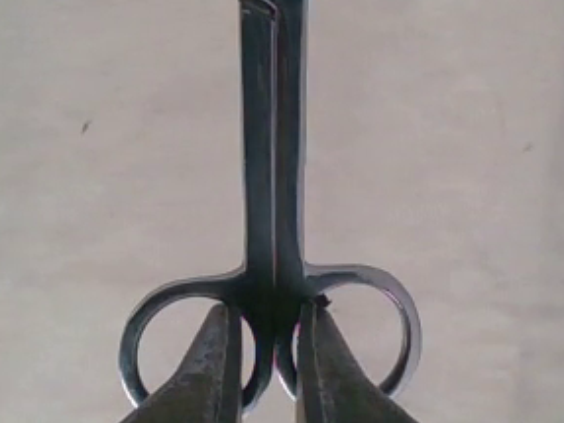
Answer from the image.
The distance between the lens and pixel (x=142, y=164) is 24 cm.
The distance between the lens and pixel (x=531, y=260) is 25 cm.
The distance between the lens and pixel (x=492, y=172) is 25 cm.
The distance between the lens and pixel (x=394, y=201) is 25 cm.
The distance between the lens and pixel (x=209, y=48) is 23 cm.
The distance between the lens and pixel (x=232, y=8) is 23 cm.
